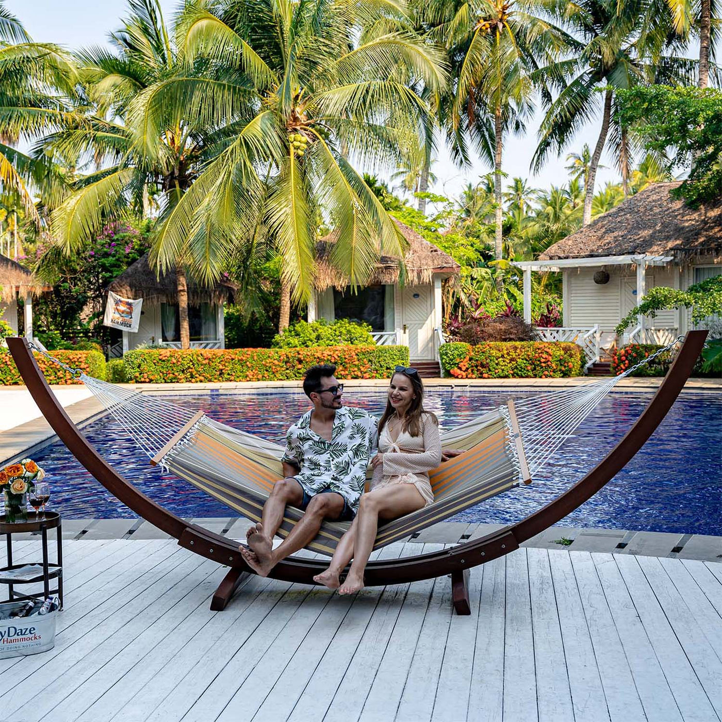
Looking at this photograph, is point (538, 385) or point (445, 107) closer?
point (538, 385)

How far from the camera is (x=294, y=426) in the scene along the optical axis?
14.1ft

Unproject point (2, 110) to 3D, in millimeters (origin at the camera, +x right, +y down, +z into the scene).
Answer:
(-7308, -5120, 16828)

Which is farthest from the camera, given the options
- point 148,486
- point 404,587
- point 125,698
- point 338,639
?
point 148,486

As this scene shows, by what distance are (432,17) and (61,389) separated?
15.2 metres

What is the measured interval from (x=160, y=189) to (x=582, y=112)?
42.1 feet

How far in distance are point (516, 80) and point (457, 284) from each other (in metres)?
6.03

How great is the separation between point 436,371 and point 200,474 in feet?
49.6

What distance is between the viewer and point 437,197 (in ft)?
83.8

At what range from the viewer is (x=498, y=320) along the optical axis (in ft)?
60.8

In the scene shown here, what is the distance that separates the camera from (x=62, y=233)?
56.7 ft

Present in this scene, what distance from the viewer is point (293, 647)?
11.0ft

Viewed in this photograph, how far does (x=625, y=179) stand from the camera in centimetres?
2614

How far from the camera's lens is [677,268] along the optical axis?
19.3 metres

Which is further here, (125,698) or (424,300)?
(424,300)

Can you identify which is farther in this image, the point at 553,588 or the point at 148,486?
the point at 148,486

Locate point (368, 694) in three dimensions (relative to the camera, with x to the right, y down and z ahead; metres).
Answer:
(0.03, 1.17, 2.91)

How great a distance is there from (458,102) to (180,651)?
22.7 meters

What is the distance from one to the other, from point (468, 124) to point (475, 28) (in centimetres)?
302

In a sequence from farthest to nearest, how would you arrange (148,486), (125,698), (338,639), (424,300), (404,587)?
(424,300)
(148,486)
(404,587)
(338,639)
(125,698)

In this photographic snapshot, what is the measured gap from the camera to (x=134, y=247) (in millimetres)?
22672

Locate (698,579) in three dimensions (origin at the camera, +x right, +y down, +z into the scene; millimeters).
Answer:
(1676, 1089, 4102)

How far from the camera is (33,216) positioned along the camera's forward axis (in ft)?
55.4
